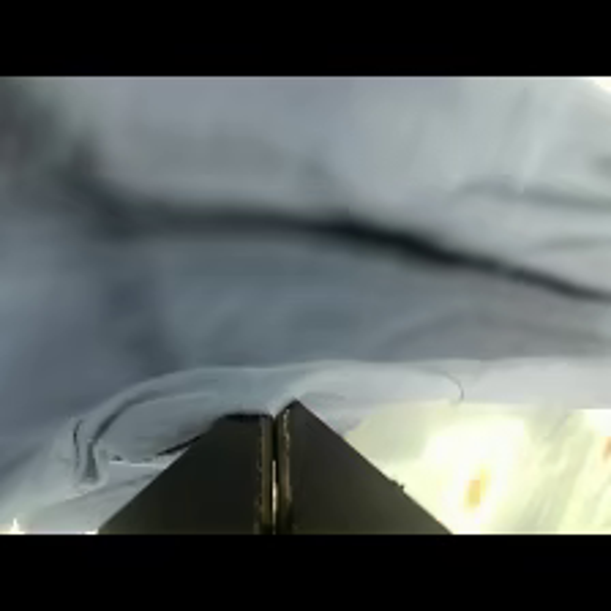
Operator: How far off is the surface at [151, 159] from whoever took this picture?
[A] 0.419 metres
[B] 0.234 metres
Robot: B
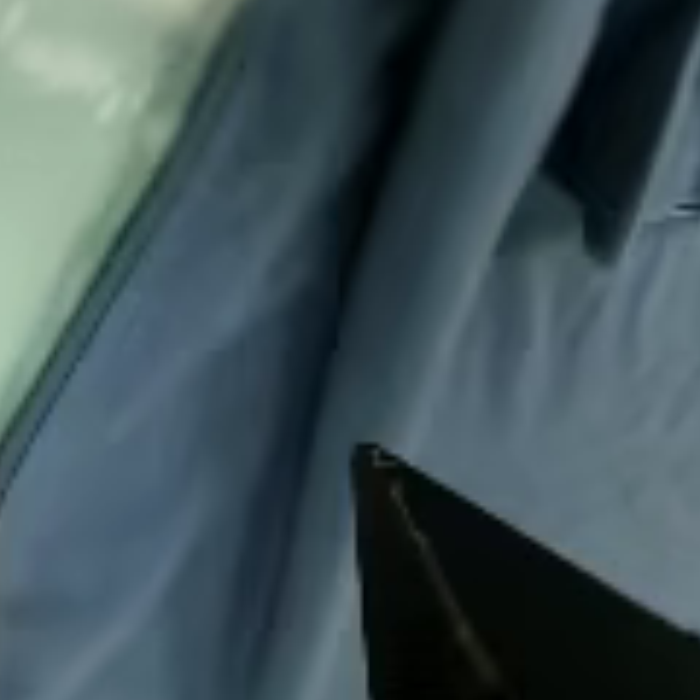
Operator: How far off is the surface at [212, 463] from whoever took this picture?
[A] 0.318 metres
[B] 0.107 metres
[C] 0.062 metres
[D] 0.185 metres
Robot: A
